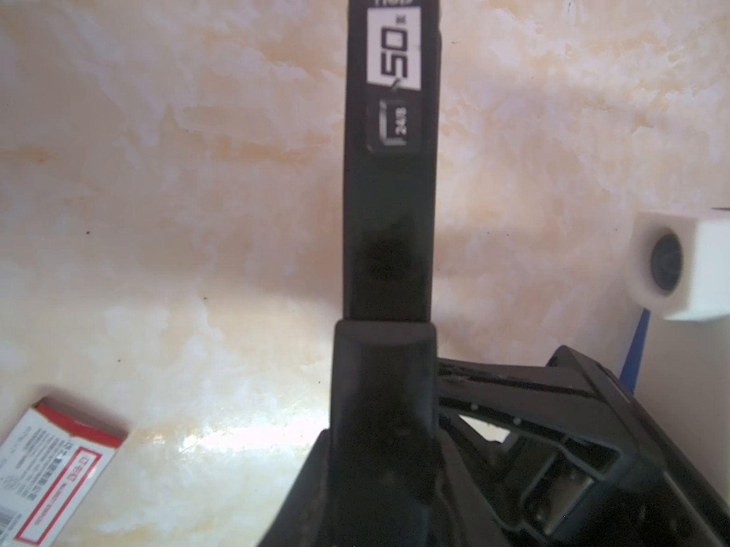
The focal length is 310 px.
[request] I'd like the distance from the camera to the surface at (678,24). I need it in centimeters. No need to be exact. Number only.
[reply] 24
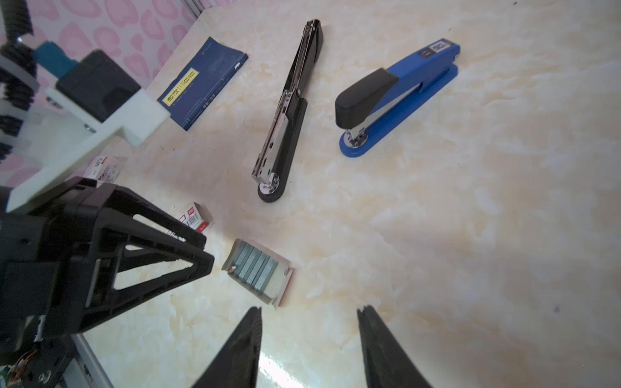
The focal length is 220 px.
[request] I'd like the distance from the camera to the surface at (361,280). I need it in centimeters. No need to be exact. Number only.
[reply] 20
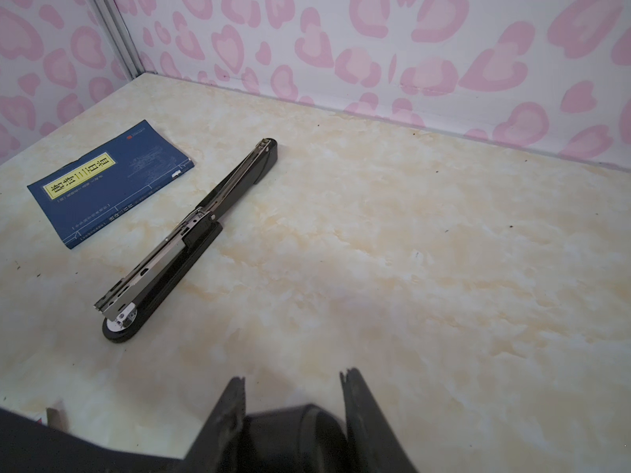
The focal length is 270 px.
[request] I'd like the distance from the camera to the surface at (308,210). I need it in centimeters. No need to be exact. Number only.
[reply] 33
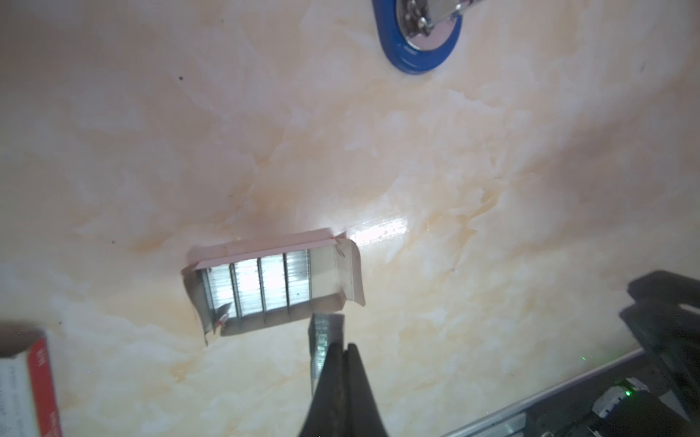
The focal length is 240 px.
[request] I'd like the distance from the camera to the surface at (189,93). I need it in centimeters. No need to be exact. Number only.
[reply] 10
